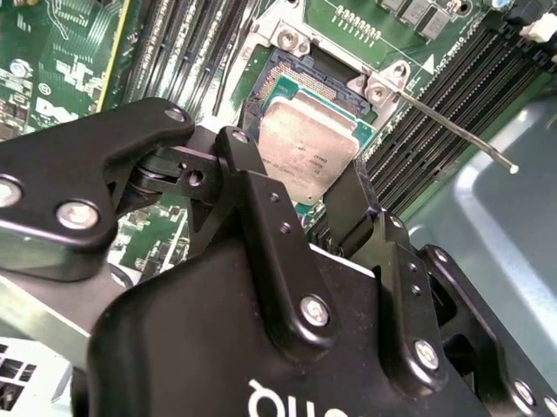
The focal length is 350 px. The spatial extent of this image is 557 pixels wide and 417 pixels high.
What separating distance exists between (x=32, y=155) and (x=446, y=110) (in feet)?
0.540

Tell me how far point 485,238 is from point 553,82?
0.077 m

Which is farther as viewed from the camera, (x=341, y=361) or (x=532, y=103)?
(x=532, y=103)

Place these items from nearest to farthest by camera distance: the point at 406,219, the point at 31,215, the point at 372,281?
the point at 31,215 → the point at 372,281 → the point at 406,219

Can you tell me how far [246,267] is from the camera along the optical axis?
7.6cm

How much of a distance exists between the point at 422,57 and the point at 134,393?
0.161 m

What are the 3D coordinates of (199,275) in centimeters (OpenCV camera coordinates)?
(-1.5, 1.4, 6.8)

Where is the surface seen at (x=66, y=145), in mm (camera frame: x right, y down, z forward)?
(-45, -13, 73)

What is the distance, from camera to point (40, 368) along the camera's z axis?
221 mm

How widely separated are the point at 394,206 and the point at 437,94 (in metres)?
0.066

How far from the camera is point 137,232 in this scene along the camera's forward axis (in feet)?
0.700

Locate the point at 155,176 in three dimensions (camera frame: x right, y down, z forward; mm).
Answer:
(-36, -9, 101)

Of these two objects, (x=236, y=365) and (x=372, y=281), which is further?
(x=372, y=281)

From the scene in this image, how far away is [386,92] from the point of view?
0.508 ft

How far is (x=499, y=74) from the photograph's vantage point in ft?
0.497

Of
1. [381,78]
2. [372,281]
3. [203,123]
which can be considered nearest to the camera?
[372,281]

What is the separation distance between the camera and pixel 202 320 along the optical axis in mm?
61

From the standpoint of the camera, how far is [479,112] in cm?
16.3

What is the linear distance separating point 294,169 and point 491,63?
9.8 cm

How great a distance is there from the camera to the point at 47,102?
16.3cm

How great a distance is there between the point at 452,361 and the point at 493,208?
0.297 ft

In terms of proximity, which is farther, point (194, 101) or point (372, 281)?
point (194, 101)

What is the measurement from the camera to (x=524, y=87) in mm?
155
